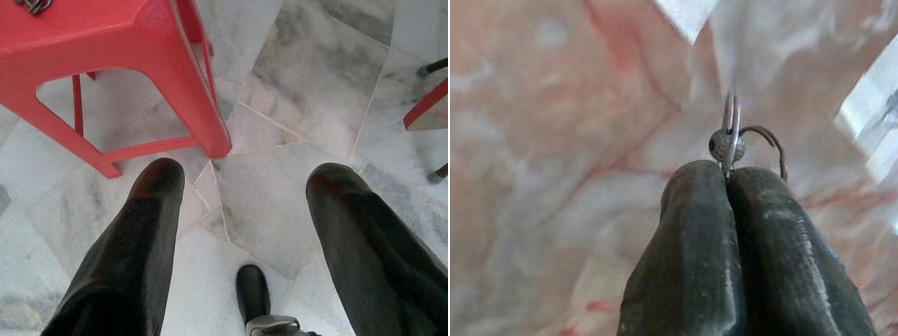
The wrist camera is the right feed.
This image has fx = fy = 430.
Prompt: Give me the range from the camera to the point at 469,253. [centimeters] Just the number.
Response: 19.1

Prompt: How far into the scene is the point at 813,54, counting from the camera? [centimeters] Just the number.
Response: 22.6

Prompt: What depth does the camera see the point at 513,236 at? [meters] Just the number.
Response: 0.198

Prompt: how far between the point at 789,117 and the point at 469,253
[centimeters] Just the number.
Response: 18.0

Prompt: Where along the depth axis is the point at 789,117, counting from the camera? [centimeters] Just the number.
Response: 24.4

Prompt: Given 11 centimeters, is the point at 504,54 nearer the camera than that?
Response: No.

